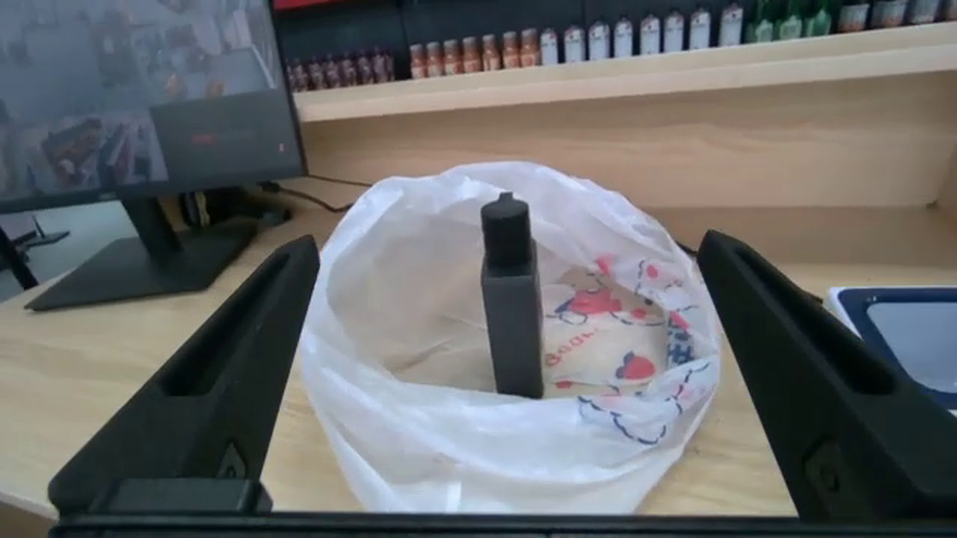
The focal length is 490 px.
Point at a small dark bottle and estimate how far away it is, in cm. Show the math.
Location: (510, 266)
Opposite edges: (483, 299), (538, 294)
Span in the image = √((538 - 483)² + (299 - 294)²) = 55 px
True span ≈ 3.6 cm
Distance = focal length · true span / span in the image = 490 · 3.6 / 55 = 32.1 cm
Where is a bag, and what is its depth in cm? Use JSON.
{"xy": [450, 447], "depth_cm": 27.5}
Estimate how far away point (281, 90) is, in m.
0.555
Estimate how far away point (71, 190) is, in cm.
58.9
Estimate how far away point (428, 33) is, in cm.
199.8
